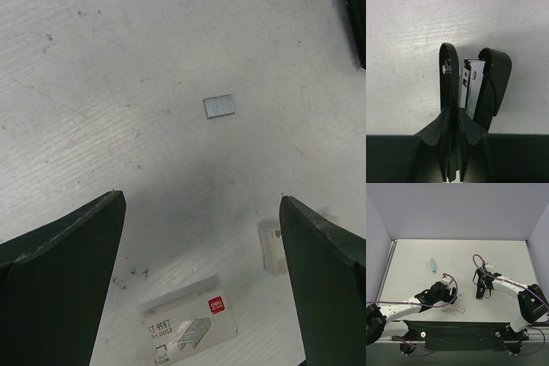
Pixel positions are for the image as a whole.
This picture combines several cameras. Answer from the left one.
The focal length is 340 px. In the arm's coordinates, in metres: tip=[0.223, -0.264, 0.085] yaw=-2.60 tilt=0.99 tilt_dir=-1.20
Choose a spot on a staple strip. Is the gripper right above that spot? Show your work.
Staple strip: pixel (219, 107)
Spot straight below the gripper: (178, 198)
Offset right in the image ≈ 0.025 m
Offset up in the image ≈ 0.059 m
Image right, in the arm's axes = (cos(yaw), sin(yaw)) = (cos(-2.60), sin(-2.60)) = (-0.857, -0.516)
Image up, in the arm's axes = (-sin(yaw), cos(yaw)) = (0.516, -0.857)
Move = offset right × image right + offset up × image up = 0.025 × (-0.857, -0.516) + 0.059 × (0.516, -0.857) = (0.009, -0.063) m
Goal = tip + move = (0.223, -0.264) + (0.009, -0.063) = (0.232, -0.327) m
Length of the move = √(0.009² + (-0.063)²) = 0.064 m
Lined up (within 0.02 m)? 0.064 ≥ 0.02, so no
